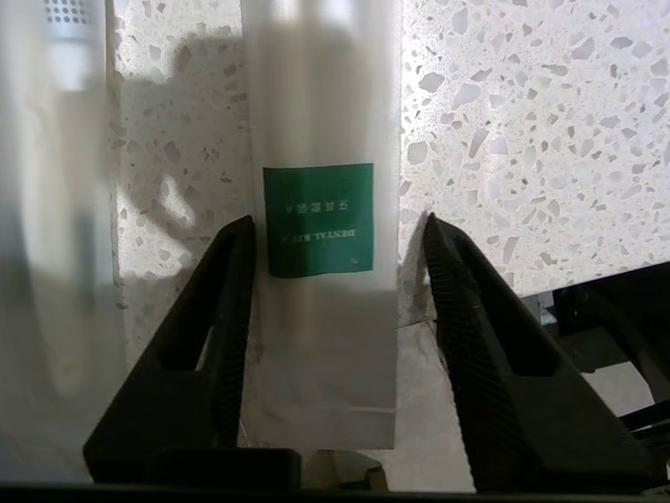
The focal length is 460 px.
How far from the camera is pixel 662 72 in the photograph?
4.71 inches

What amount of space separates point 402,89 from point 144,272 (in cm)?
8.7

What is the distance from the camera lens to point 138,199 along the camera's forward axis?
12.1cm

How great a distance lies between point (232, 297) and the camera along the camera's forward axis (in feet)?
0.33

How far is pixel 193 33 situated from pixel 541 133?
0.09 meters

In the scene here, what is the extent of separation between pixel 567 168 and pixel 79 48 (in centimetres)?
12.8

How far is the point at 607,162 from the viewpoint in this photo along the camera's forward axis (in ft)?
0.41

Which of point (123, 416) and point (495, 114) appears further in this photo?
point (495, 114)

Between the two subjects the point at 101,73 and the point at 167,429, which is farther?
the point at 101,73

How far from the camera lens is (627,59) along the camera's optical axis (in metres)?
0.12

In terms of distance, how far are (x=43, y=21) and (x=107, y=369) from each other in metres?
0.10

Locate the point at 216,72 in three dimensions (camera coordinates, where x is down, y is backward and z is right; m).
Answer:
(-0.045, -0.114, -0.030)

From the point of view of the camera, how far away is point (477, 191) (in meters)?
0.13

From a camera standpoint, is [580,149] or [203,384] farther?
[580,149]

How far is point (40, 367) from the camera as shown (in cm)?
13.2

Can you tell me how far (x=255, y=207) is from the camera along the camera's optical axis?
124mm

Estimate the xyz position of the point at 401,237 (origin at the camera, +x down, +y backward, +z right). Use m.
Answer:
(-0.004, -0.129, 0.019)
